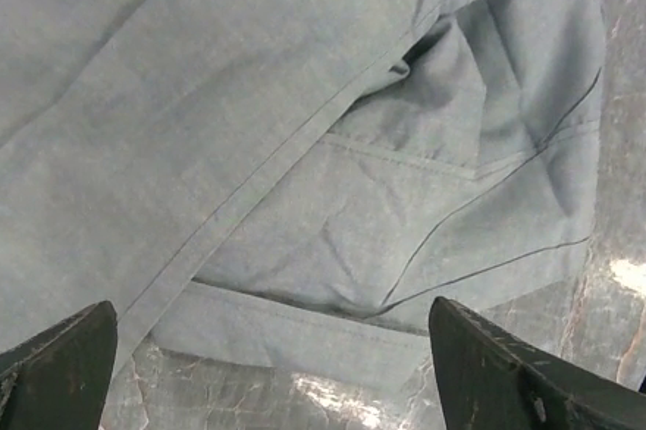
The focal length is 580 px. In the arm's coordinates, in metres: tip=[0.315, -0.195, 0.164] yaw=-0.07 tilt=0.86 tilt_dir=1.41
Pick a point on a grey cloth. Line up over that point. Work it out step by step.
Grey cloth: at (262, 118)
Where the gripper would land: (247, 278)
Gap right in the picture ≈ 0.006 m
Gap up in the picture ≈ 0.073 m
Picture right, in the arm's axes = (cos(yaw), sin(yaw)) = (cos(-0.07), sin(-0.07)) = (0.998, -0.070)
Picture up, in the arm's axes = (-sin(yaw), cos(yaw)) = (0.070, 0.998)
Move = gap right × picture right + gap up × picture up = 0.006 × (0.998, -0.070) + 0.073 × (0.070, 0.998) = (0.011, 0.072) m
Target = tip + move = (0.315, -0.195) + (0.011, 0.072) = (0.326, -0.123) m
Distance to move = √(0.011² + 0.072²) = 0.073 m
Lined up before moving (within 0.02 m)? 0.073 ≥ 0.02, so no
